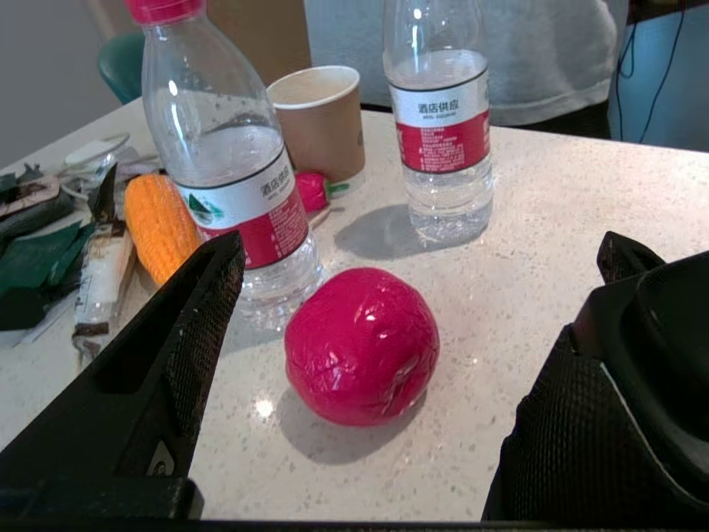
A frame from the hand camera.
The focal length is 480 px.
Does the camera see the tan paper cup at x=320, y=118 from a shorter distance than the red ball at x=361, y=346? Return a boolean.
false
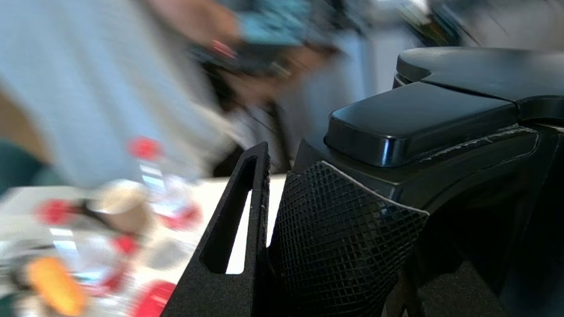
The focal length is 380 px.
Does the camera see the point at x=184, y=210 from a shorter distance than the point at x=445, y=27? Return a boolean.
true
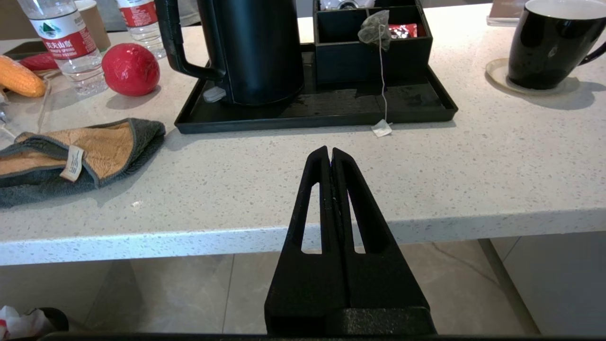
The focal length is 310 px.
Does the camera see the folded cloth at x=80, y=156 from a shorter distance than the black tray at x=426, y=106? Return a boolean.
true
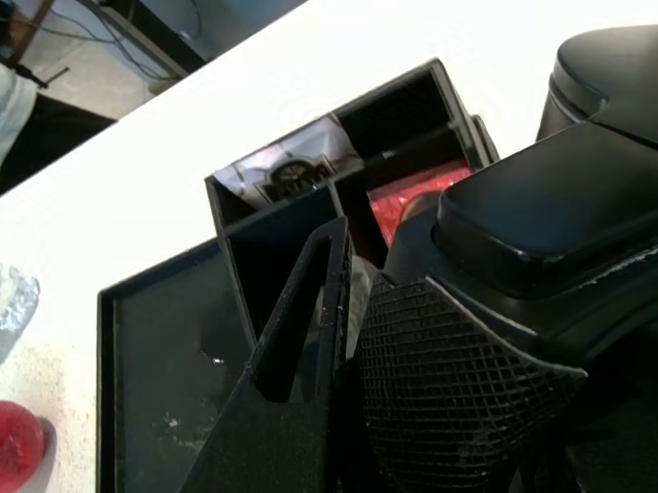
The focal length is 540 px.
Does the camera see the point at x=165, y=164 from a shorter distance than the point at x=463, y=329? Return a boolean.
false
